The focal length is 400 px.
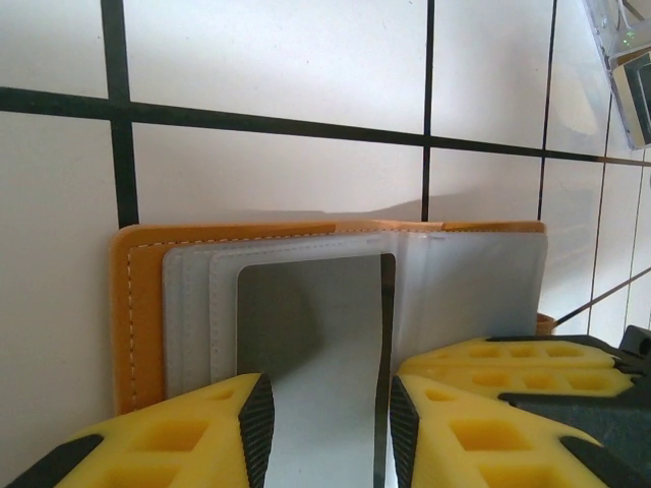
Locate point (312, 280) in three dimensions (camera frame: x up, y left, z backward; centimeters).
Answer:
(-0.8, 0.3, -10.1)

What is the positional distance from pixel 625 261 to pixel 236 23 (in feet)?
1.199

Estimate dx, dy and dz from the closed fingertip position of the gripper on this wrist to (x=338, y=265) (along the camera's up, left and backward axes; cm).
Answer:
(2.9, -0.2, -1.3)

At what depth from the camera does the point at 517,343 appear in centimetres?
13.8

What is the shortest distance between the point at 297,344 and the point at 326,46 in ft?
0.260

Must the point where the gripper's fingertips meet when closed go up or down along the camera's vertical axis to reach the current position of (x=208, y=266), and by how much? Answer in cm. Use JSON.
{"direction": "up", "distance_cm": 3.0}

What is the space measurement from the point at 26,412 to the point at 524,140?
0.205 metres

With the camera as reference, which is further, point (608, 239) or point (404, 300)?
point (608, 239)

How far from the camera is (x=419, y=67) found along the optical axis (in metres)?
0.134

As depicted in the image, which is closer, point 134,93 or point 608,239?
point 134,93

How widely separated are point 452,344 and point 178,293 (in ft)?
0.321

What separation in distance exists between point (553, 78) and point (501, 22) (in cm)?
5.8

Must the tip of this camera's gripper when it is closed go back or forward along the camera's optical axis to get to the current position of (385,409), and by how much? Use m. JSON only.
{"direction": "forward", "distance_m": 0.032}

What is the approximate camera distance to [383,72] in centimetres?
12.4

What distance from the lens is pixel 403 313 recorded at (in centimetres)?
12.6

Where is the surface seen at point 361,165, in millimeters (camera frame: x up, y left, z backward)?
(25, -12, -122)

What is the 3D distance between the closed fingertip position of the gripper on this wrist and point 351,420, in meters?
0.029

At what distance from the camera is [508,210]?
187mm

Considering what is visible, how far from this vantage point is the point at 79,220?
76 mm

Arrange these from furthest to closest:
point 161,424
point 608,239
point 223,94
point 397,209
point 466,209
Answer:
point 608,239
point 466,209
point 397,209
point 223,94
point 161,424

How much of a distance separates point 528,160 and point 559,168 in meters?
0.041

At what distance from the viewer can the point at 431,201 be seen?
0.147 m

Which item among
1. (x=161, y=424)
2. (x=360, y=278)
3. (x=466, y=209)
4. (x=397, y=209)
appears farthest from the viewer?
(x=466, y=209)

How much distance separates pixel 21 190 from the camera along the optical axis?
0.070 m

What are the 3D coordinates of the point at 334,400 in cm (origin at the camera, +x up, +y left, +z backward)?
(-4.2, -0.3, -11.1)

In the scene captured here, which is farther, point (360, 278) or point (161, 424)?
point (360, 278)

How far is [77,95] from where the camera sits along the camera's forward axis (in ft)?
0.241
